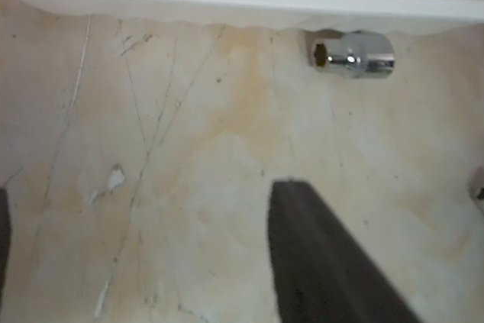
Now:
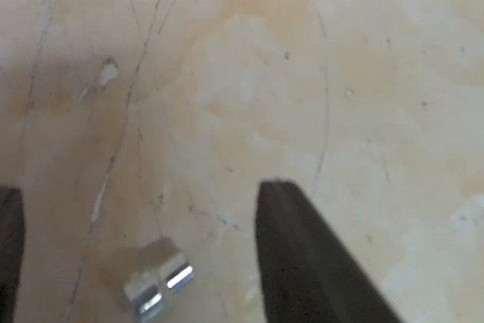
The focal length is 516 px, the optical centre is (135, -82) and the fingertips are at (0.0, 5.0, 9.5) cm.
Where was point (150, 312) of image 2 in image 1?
out of view
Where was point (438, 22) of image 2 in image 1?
[379, 151]
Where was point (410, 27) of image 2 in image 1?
[358, 155]
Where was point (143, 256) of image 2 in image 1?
out of view
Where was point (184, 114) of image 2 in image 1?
[177, 221]
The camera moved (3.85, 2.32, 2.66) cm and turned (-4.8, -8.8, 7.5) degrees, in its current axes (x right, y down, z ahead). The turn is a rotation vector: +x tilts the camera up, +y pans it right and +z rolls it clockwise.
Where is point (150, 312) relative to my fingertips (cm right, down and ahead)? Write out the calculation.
Match in image 1: out of view, so can't triangulate
Estimated depth ~ 13.4 cm
Right of the camera ~ 0.4 cm
Down from the camera ~ 9.6 cm
From the fingertips = (right, down, depth) - fingertips = (0.4, 9.6, 13.4) - (0.0, 5.0, 9.5) = (0.4, 4.6, 3.9) cm
Between the fingers? no
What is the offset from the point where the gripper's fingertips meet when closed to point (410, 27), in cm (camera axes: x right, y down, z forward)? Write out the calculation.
Match in image 1: (358, 155)
Lens distortion: small
Without the rotation = (358, 155) rotated by (4.8, 8.8, -7.5) degrees = (479, 85)
Shift in x = 479 - 410 = 69 px
Pixels from centre = 479 - 135 = 344 px
Depth = (focal length * move right - pixels from centre * move ahead) / shift = (516 * 3.85 - 344 * 2.66) / 69 = (1986.6 - 915.04) / 69 = 1071.56 / 69 = 15.5 cm
Right of the camera ~ 8.2 cm
Down from the camera ~ 3.1 cm
From the fingertips = (right, down, depth) - fingertips = (8.2, 3.1, 15.5) - (0.0, 5.0, 9.5) = (8.2, -1.9, 6.0) cm
Between the fingers? no
